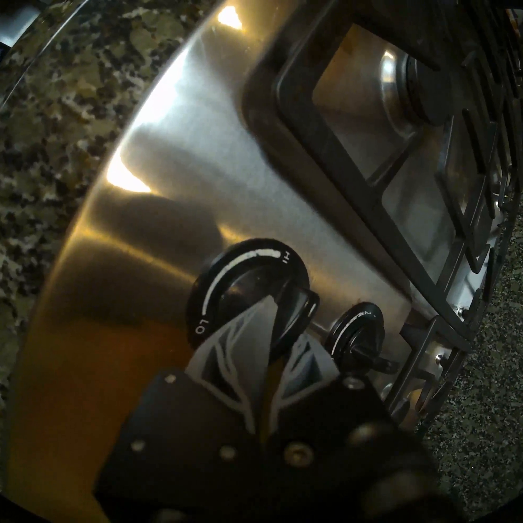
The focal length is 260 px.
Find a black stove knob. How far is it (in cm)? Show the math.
Location: (255, 269)
Edges: (193, 287), (316, 307)
Size in the image = sqrt((316 - 193)^2 + (307 - 287)^2) = 125 px
Real size: about 5.4 cm
Depth = focal length * real size / size in the image = 260 * 5.4 / 125 = 11.2 cm
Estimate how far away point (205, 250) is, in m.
0.108
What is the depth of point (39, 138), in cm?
7.4
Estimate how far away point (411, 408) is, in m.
0.319
